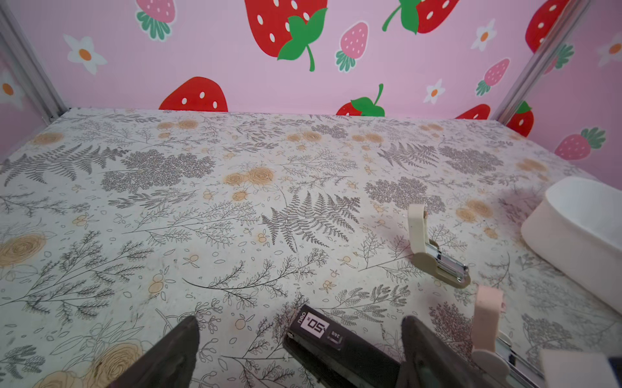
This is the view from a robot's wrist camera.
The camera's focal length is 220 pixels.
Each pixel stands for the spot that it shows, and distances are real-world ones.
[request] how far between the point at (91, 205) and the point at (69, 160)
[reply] ~12.4cm
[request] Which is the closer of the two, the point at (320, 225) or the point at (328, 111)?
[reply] The point at (320, 225).
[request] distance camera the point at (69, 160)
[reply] Close to 33.9cm.
